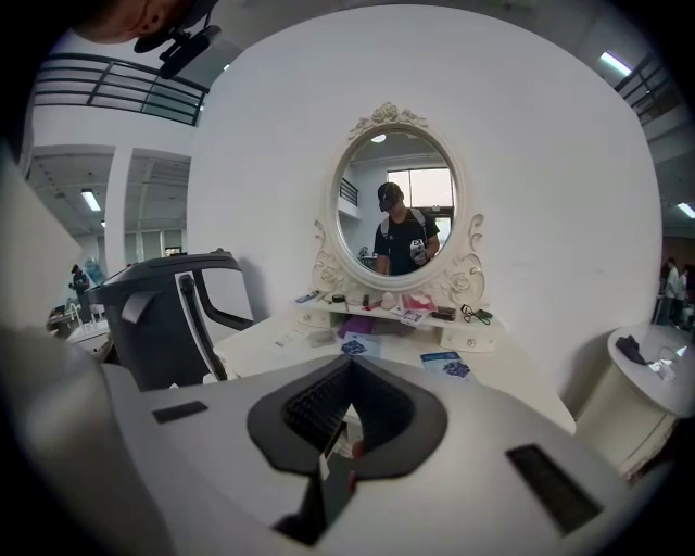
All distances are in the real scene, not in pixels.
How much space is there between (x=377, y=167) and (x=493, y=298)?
2.029 ft

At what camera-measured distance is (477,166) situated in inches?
15.40

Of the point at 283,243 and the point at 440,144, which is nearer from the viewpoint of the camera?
the point at 440,144

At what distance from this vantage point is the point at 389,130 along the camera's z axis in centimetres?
48.5

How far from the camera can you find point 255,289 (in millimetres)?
892

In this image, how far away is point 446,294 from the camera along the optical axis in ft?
1.660

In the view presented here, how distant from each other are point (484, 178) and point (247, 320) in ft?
3.773

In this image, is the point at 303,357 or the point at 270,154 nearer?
the point at 303,357

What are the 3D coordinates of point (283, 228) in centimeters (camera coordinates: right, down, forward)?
(-32.1, -23.5, 72.5)

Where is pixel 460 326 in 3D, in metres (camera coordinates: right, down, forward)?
(0.295, 0.130, 0.391)

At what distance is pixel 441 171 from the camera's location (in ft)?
1.515

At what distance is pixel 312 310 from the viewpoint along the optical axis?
590 mm

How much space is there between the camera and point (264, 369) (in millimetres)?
363

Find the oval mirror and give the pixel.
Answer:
(396, 201)

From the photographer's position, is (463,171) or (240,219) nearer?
(463,171)

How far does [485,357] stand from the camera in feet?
1.185

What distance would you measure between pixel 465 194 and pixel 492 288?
0.314 meters

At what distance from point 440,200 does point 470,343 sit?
1.512 ft
